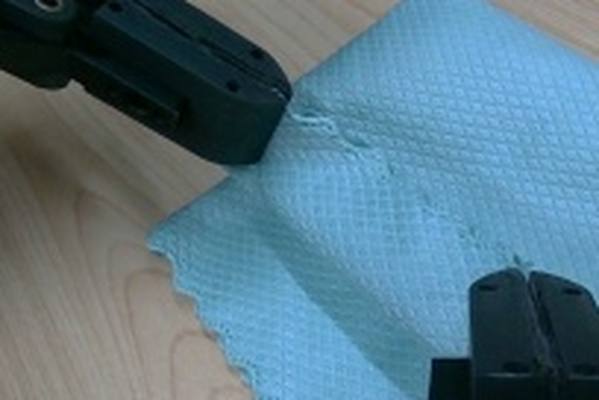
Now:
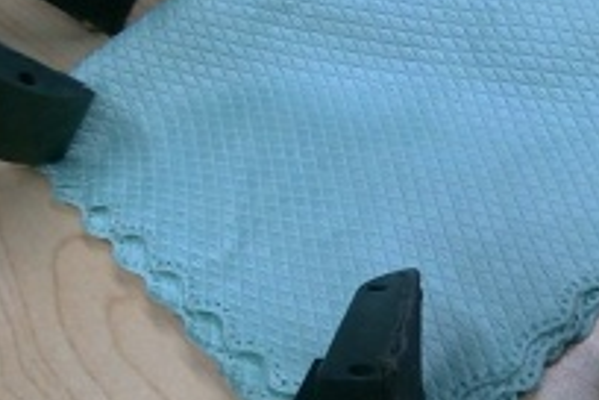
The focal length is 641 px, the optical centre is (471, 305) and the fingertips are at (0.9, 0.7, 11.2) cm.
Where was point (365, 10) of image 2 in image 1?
[431, 118]
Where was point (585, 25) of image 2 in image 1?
out of view
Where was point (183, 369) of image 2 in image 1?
out of view
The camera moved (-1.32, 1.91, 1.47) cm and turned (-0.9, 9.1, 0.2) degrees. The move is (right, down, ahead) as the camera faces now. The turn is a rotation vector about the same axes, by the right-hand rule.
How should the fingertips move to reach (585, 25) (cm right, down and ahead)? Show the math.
In image 1: out of view, so can't triangulate
Depth: about 14.6 cm
Right of the camera = (x - centre x) * depth / focal length = (585 - 471) * 14.6 / 641 = 2.6 cm
Down from the camera = (y - centre y) * depth / focal length = (25 - 305) * 14.6 / 641 = -6.4 cm
Offset = (right, down, depth) - fingertips = (2.6, -6.4, 14.6) - (0.9, 0.7, 11.2) = (1.7, -7.1, 3.4) cm
Would closing now pinch that exact spot? no
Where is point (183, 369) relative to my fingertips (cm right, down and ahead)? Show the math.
In image 1: out of view, so can't triangulate
Depth: about 11.7 cm
Right of the camera = (x - centre x) * depth / focal length = (183 - 471) * 11.7 / 641 = -5.3 cm
Down from the camera = (y - centre y) * depth / focal length = (369 - 305) * 11.7 / 641 = 1.2 cm
Offset = (right, down, depth) - fingertips = (-5.3, 1.2, 11.7) - (0.9, 0.7, 11.2) = (-6.2, 0.5, 0.5) cm
Would closing now pinch that exact spot? no
